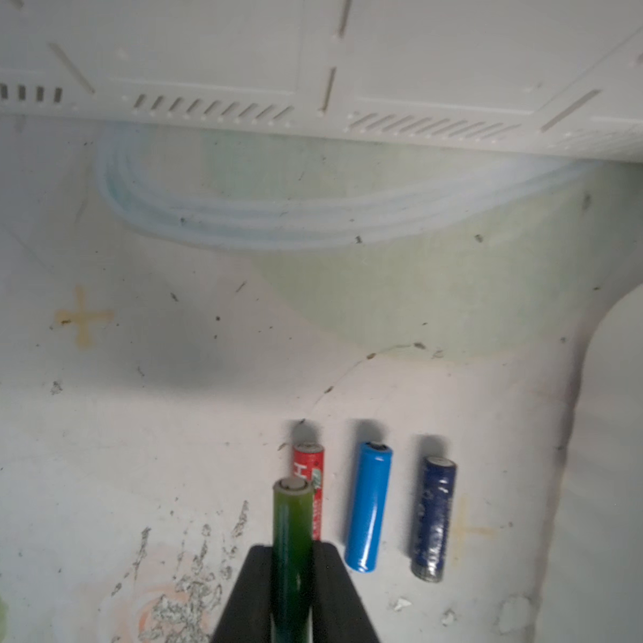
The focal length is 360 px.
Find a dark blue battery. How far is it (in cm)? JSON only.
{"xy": [440, 470], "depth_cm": 14.7}
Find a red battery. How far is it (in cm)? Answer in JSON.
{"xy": [308, 451], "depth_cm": 14.3}
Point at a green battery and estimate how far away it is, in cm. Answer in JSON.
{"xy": [293, 492], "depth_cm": 8.3}
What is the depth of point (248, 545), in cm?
15.9
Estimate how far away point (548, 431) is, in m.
0.157
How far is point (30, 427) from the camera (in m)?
0.153
